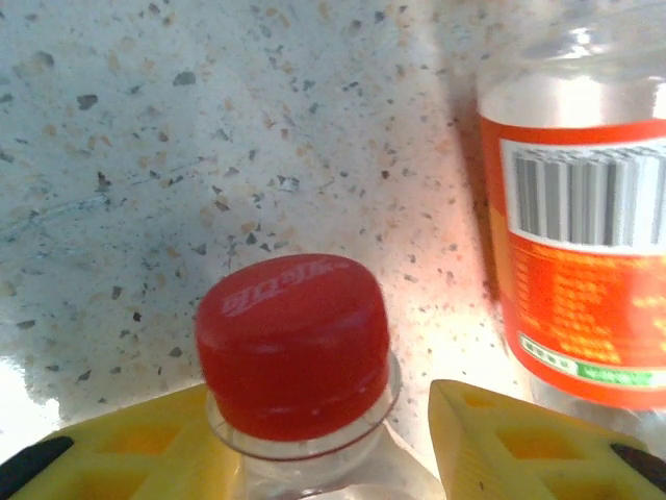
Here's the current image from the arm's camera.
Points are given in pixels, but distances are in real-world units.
(1) Calculate the distance from the spot at pixel 341,466 to the spot at pixel 643,434. Answer in a sentence.
Solution: It's about 3.4 inches.
(2) Between the spot at pixel 547,130 and the spot at pixel 221,422, how far is it? Tell me briefly.
Solution: Somewhere around 3.2 inches.
(3) In three-dimensional space, how far apart are the spot at pixel 116,222 and the spot at pixel 377,184? Tell me briefly.
Solution: 2.5 inches
(4) What distance is the spot at pixel 116,222 from the camera at? Tell me briefly.
Solution: Close to 3.3 inches.
(5) Who is nearer to the camera, the spot at pixel 377,184 or the spot at pixel 341,466? Tell me briefly.
Solution: Going with the spot at pixel 341,466.
(6) Tell me if the spot at pixel 547,130 is nearer to the camera than 2.1 inches. (yes/no)
Solution: no
(7) What is the depth value of the spot at pixel 643,434? Tell me briefly.
Solution: Around 4.2 inches.
